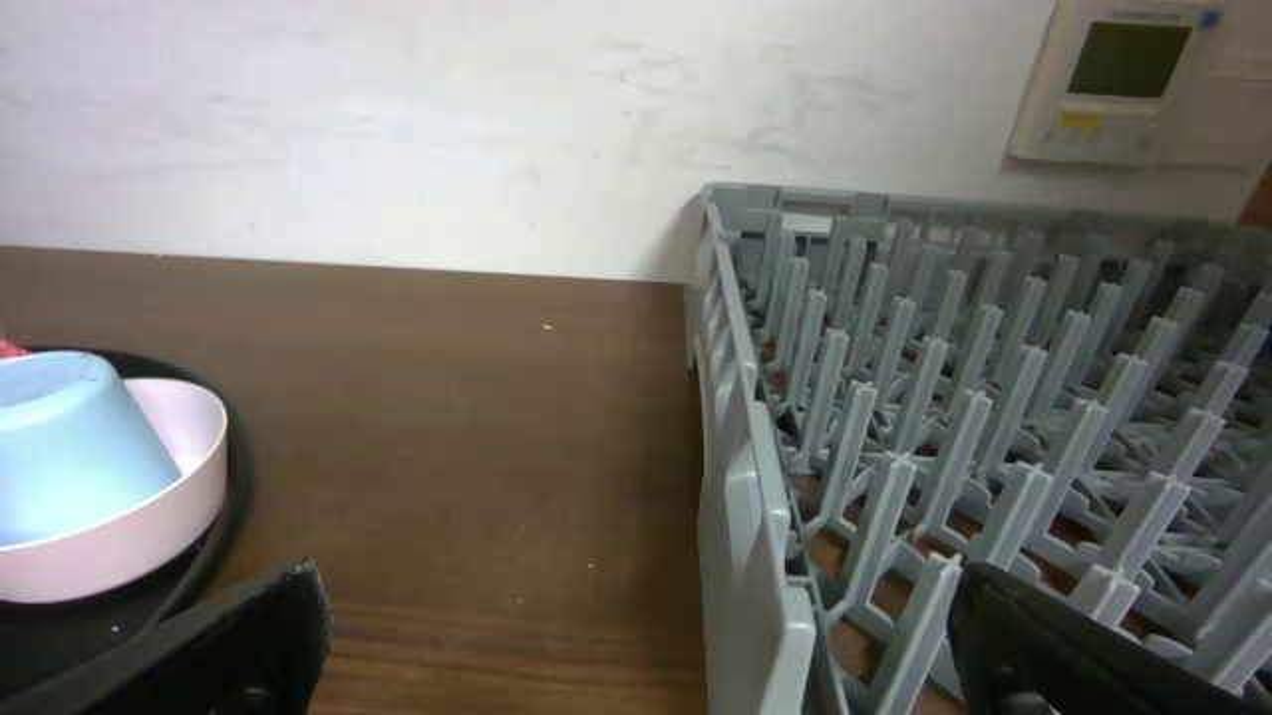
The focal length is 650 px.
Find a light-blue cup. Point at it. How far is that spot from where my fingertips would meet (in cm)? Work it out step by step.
Where the fingertips would meet: at (628, 591), depth ≈ 9.5 cm
Light-blue cup: at (86, 459), depth ≈ 26.4 cm
Ahead = object depth - fingertip depth = 26.4 - 9.5 = 16.9 cm
Right of the fingertips ≈ -22.5 cm
Down from the fingertips ≈ 0.9 cm
Total distance = sqrt(ahead^2 + right^2 + down^2) = sqrt(16.9^2 + (-22.5)^2 + 0.9^2) = 28.2 cm
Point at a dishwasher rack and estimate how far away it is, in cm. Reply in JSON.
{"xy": [1022, 394], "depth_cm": 36.3}
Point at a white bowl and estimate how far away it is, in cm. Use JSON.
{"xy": [68, 567], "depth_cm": 26.0}
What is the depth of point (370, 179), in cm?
57.7
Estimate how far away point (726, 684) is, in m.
0.225
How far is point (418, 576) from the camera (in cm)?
30.5
